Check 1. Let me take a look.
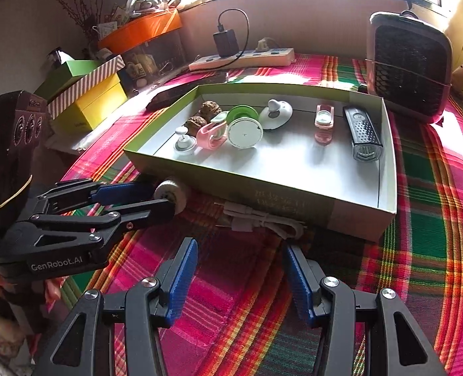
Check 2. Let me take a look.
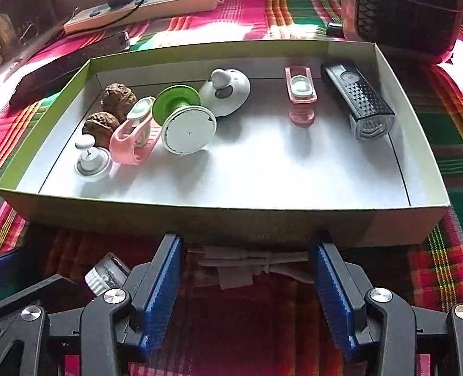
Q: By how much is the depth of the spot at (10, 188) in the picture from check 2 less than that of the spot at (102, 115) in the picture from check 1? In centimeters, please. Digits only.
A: 28.0
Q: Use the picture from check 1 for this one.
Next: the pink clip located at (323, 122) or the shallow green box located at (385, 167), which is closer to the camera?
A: shallow green box
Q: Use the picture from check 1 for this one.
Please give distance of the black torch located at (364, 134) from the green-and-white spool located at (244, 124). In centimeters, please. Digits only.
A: 10.6
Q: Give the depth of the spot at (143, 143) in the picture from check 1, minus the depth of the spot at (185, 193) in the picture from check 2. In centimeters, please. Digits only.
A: 4.7
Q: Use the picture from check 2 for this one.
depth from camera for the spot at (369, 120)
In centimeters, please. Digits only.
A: 15.7
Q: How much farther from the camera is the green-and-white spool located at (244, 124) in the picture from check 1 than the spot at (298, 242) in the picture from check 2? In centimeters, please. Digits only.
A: 4.9
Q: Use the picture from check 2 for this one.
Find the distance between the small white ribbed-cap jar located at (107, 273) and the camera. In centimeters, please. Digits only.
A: 12.3
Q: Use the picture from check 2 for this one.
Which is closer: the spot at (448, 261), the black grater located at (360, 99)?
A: spot at (448, 261)
